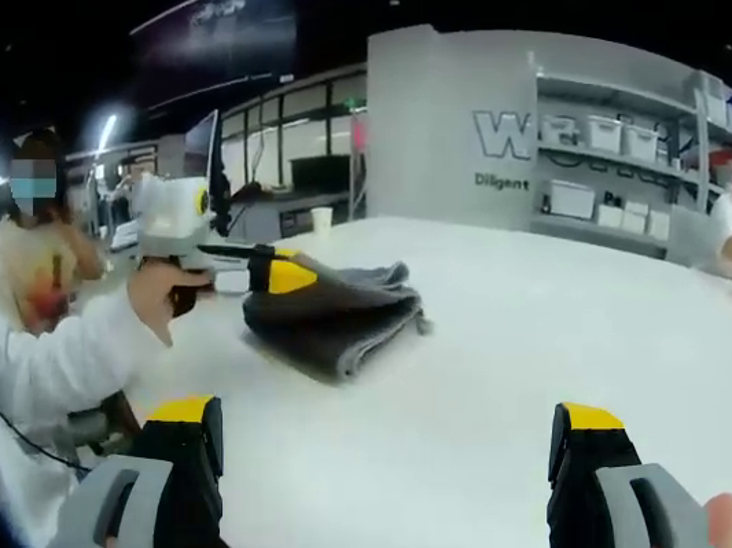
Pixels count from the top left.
By my estimate, the white bench at (500, 383) is 26.7 centimeters from the camera.
The actual distance between the grey towel at (330, 317) and the white bench at (500, 383) is close to 20.8 centimeters.
The camera sees the grey towel at (330, 317) at a depth of 34.1 centimeters.
Point (462, 121) has a depth from the camera of 244.0 centimeters.
